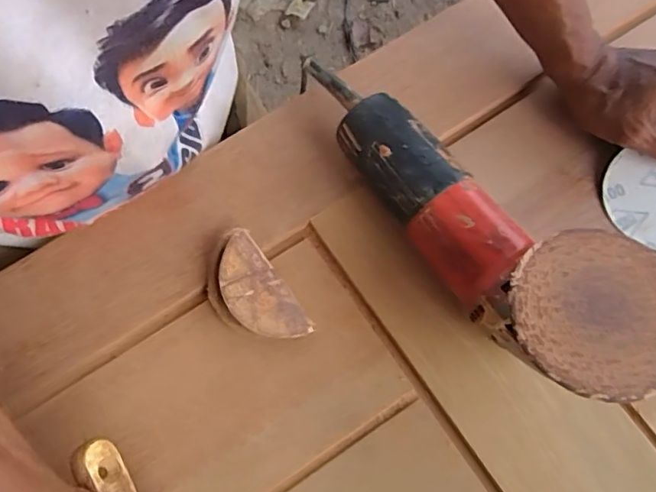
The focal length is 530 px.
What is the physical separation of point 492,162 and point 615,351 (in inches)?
8.60

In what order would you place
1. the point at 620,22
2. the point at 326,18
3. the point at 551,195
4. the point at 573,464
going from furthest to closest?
the point at 326,18
the point at 620,22
the point at 551,195
the point at 573,464

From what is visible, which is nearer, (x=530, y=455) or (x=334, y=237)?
(x=530, y=455)

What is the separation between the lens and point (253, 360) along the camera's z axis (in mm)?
402

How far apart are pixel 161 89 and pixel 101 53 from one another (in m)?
0.070

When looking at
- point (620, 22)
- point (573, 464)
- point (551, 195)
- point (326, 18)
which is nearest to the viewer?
point (573, 464)

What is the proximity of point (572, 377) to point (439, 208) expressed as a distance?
0.142 meters

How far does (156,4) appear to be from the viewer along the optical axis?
0.867 feet

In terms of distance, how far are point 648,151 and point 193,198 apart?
0.367 m

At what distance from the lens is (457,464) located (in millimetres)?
373

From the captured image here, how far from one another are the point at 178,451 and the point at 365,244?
0.212 metres

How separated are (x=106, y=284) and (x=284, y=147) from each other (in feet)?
0.611

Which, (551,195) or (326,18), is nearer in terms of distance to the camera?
(551,195)

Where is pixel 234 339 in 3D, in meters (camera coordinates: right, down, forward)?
(-0.073, 0.073, 0.408)

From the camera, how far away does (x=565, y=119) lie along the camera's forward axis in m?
0.464

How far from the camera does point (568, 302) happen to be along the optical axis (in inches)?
11.45

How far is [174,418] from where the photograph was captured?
0.391 m

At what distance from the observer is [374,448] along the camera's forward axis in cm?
38.2

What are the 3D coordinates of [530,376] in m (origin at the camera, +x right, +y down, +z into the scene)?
(0.149, 0.096, 0.389)

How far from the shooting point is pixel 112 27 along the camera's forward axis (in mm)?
264

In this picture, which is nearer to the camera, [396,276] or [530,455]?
[530,455]

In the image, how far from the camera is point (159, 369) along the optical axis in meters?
0.405

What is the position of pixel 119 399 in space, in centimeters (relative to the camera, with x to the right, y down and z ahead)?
(-15.8, 11.7, 39.6)
